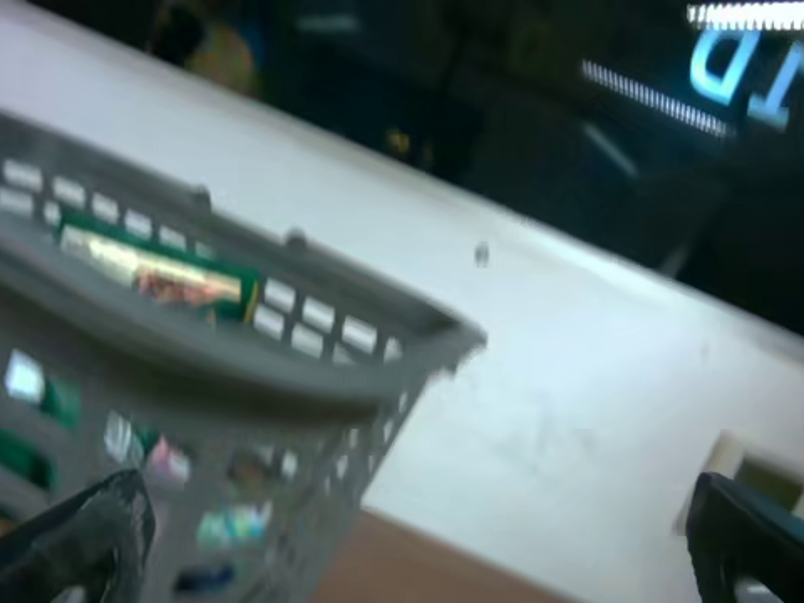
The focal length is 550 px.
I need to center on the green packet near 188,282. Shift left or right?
left

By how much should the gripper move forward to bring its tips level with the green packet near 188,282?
roughly 314 mm

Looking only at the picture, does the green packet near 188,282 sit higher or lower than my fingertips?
higher

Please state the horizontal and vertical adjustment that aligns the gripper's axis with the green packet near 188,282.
left by 182 mm, down by 90 mm

